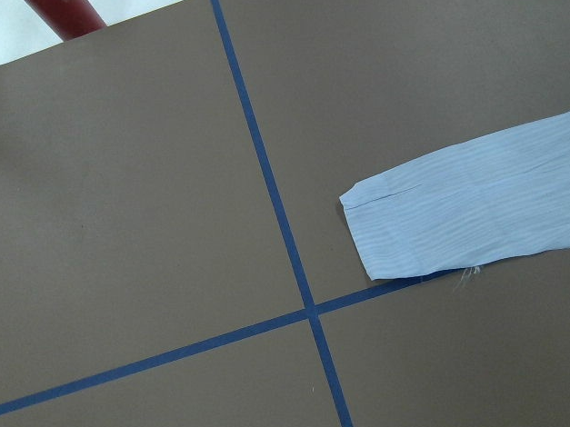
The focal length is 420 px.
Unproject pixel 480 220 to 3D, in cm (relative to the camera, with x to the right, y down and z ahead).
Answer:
(18.7, 0.7, 40.5)

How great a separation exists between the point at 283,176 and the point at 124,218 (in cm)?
17.5

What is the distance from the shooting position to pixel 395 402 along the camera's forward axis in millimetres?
376

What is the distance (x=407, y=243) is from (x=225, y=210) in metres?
0.185

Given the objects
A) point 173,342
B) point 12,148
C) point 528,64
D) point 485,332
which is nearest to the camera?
point 485,332

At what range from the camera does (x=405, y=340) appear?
0.388m

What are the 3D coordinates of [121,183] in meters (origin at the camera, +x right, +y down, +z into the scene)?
(-0.177, -0.032, 0.459)

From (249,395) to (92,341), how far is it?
0.548ft

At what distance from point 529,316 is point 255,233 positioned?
0.267 meters

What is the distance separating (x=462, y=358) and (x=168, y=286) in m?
0.286

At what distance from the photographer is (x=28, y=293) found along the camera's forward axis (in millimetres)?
440

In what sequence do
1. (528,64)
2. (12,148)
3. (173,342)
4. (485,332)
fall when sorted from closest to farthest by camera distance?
(485,332) → (173,342) → (528,64) → (12,148)

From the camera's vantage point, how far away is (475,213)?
1.334 ft

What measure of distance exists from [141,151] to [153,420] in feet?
0.901

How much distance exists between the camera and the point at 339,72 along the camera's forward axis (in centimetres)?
46.3

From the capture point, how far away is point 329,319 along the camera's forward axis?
1.314 ft

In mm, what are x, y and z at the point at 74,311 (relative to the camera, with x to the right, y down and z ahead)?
(-215, 100, 430)

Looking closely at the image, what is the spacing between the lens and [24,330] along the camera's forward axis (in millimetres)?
431

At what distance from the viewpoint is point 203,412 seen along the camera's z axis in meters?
0.393

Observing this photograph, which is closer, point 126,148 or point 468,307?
point 468,307

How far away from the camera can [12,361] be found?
424 mm

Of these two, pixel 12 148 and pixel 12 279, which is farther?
pixel 12 148

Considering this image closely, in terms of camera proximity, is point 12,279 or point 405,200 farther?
point 12,279
